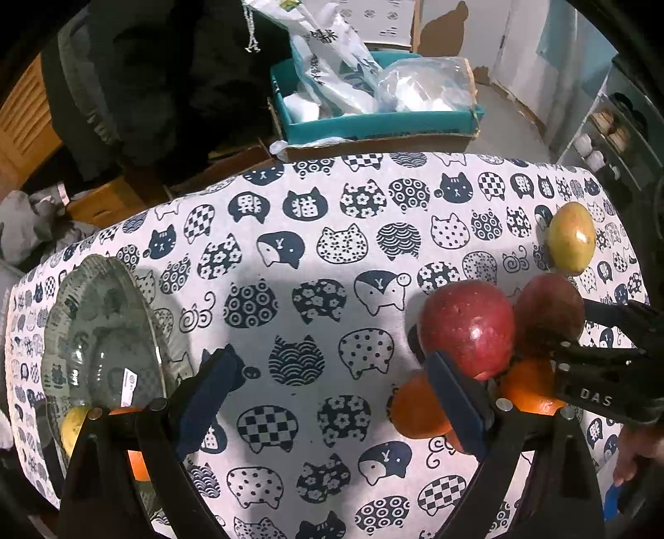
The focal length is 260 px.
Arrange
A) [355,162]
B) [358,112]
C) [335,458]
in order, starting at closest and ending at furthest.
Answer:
[335,458]
[355,162]
[358,112]

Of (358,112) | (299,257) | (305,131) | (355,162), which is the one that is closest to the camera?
(299,257)

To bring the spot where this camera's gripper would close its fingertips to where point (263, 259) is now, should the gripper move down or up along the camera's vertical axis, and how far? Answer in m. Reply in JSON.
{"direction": "up", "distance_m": 0.050}

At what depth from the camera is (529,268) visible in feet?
0.68

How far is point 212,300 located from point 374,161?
18.9 cm

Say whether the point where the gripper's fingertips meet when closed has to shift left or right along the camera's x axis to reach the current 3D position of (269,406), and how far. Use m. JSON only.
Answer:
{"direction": "left", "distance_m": 0.040}

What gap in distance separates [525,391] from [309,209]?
22.3cm

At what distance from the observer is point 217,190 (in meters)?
0.21

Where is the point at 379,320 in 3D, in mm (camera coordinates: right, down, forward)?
(37, 30, 185)

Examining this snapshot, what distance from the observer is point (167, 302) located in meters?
0.19

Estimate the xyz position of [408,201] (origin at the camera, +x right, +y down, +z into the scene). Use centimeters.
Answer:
(7.1, -7.2, 21.7)

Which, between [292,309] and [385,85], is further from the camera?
[385,85]

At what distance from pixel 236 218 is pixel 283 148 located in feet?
0.65

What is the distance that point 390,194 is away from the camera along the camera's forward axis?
21.6 centimetres

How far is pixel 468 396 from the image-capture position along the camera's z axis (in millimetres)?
72

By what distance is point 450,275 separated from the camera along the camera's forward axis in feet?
0.67

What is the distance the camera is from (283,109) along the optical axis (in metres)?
0.31

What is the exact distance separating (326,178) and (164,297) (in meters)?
0.18

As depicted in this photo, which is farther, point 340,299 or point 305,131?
point 305,131

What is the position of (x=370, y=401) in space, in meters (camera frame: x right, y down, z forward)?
(0.028, 0.085, 0.163)

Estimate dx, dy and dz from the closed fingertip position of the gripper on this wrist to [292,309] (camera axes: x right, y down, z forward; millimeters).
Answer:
(-26, -14, 48)

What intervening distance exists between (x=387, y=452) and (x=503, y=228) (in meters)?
0.24

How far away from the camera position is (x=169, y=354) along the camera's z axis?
0.17 m

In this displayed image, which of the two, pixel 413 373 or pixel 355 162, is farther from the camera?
pixel 355 162

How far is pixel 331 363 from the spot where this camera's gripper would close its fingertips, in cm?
4.6

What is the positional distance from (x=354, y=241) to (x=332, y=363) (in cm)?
9.9

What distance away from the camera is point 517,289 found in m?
0.20
